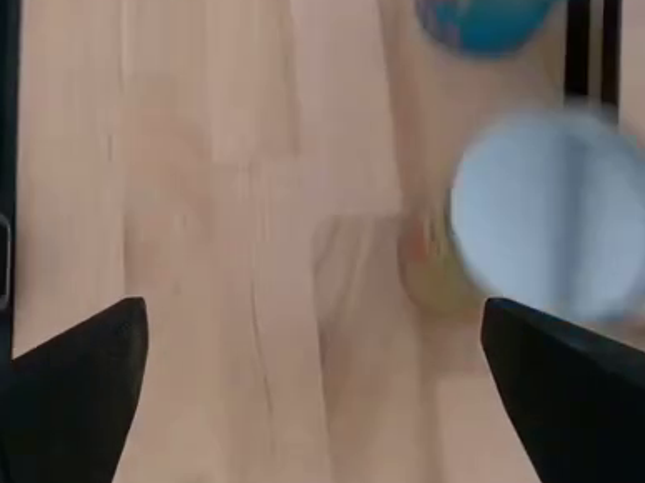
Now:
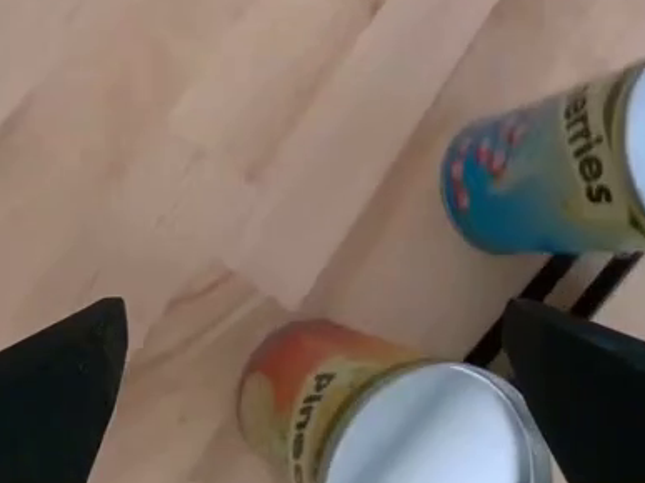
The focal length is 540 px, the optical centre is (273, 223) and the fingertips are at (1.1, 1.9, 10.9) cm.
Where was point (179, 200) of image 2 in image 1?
[263, 203]
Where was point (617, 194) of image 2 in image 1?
out of view
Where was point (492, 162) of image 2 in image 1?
out of view
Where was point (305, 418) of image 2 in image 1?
[438, 251]
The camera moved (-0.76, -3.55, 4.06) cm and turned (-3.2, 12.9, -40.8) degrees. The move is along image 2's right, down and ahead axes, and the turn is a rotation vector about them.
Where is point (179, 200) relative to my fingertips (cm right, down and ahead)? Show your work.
In image 1: (263, 203)
Lens distortion: small
With the camera's turn undone = (263, 203) rotated by (3.2, -12.9, 40.8) degrees = (176, 130)
Parallax in y = 130 - 200 = -70 px
Pixels from centre = 130 - 223 = -93 px
Depth = (focal length * move down - pixels from centre * move ahead) / parallax = (540 * (-3.55) - (-93) * 4.06) / (-70) = (-1917 - (-377.58)) / (-70) = -1539.42 / (-70) = 22.0 cm
Right of the camera = (x - centre x) * depth / focal length = (179 - 273) * 22.0 / 540 = -3.8 cm
Down from the camera = (y - centre y) * depth / focal length = (200 - 223) * 22.0 / 540 = -0.9 cm
From the fingertips = (right, down, depth) - fingertips = (-3.8, -0.9, 22.0) - (1.1, 1.9, 10.9) = (-4.9, -2.8, 11.1) cm
Would closing now pinch that exact spot? no
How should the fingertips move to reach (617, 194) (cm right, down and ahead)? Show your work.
In image 1: out of view, so can't triangulate
Depth ~ 16.5 cm
Right of the camera = (x - centre x) * depth / focal length = (617 - 273) * 16.5 / 540 = 10.5 cm
Down from the camera = (y - centre y) * depth / focal length = (194 - 223) * 16.5 / 540 = -0.9 cm
From the fingertips = (right, down, depth) - fingertips = (10.5, -0.9, 16.5) - (1.1, 1.9, 10.9) = (9.4, -2.8, 5.6) cm
Would closing now pinch that exact spot? no
